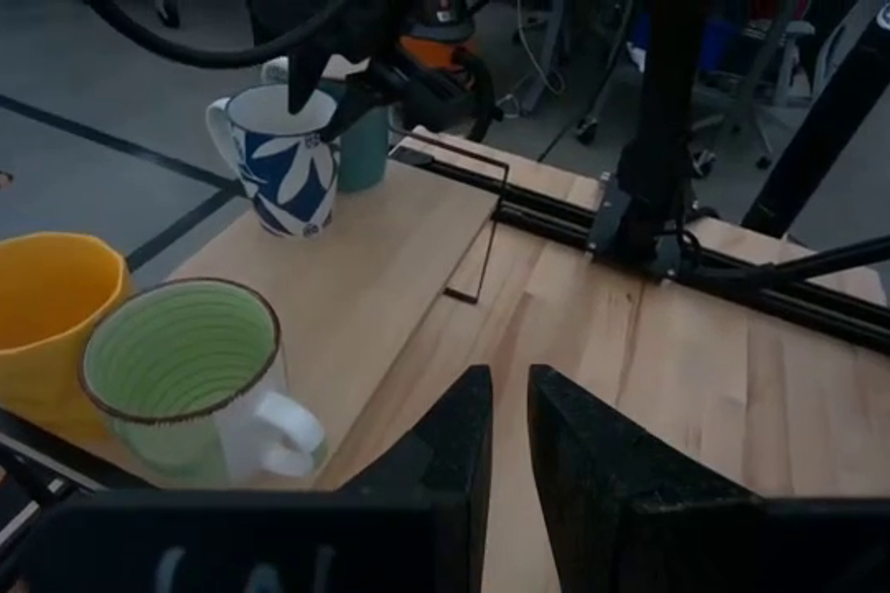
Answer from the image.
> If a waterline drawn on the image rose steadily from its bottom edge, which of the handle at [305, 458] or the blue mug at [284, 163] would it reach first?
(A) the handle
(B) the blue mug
(A)
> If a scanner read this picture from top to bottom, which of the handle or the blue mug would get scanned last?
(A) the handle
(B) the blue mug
(A)
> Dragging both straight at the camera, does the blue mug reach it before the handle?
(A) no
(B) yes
(A)
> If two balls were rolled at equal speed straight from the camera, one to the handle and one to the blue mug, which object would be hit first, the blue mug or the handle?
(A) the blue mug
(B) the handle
(B)
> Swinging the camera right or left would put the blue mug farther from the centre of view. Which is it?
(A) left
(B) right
(B)
